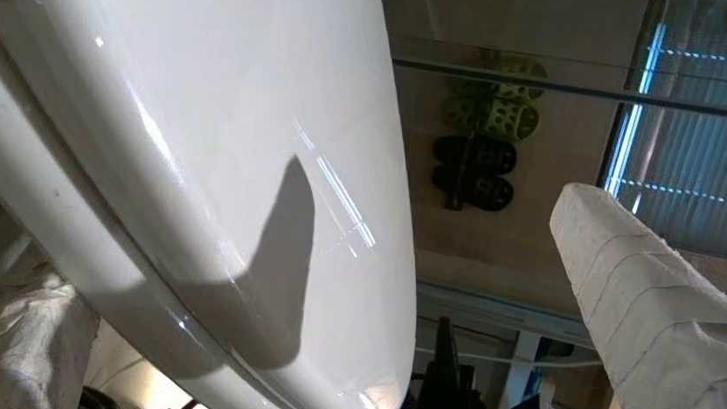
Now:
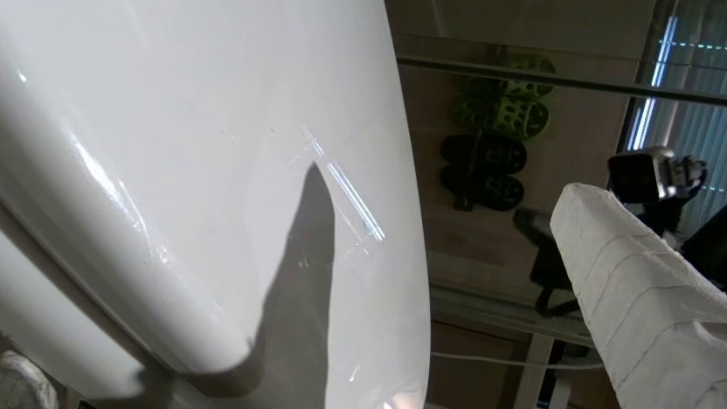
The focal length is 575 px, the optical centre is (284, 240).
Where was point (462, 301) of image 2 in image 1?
[450, 298]
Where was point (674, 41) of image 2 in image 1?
[662, 49]
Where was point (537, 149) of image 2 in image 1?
[527, 151]
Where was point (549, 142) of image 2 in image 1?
[538, 144]
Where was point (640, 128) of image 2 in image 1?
[627, 134]
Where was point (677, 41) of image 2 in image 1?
[665, 49]
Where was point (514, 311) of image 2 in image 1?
[502, 309]
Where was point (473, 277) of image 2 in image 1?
[462, 275]
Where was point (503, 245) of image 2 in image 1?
[492, 244]
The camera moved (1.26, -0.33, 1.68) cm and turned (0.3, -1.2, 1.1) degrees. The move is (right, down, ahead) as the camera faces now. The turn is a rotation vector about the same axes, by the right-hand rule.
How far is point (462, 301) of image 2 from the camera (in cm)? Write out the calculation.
Match in image 1: (450, 298)
Lens distortion: small
Corrected for the turn = (450, 298) rotated by (-0.3, 1.2, -1.1) degrees = (464, 298)
Disparity in y = 298 - 301 = -3 px, too small to triangulate
Depth by eye ≈ 114.1 cm
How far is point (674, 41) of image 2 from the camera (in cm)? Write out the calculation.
Match in image 1: (662, 49)
Lens distortion: small
Corrected for the turn = (662, 49) rotated by (-0.3, 1.2, -1.1) degrees = (675, 42)
Disparity in x = 675 - 674 = 1 px, too small to triangulate
Depth by eye ≈ 126.1 cm
